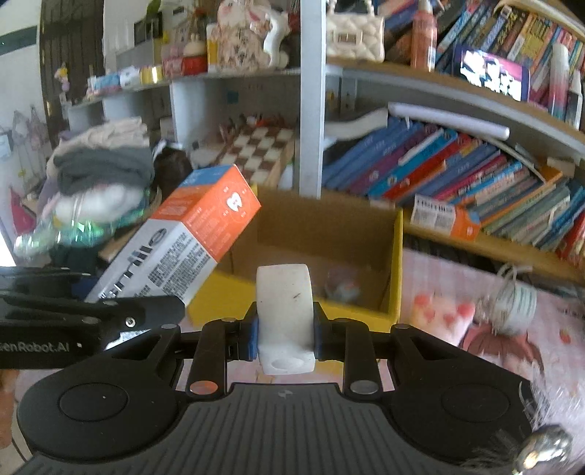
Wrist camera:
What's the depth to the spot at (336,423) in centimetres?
4.4 centimeters
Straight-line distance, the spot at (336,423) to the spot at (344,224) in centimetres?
38.7 centimeters
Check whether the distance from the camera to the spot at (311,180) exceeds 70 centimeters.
No
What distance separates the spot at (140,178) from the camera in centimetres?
48.9 centimeters
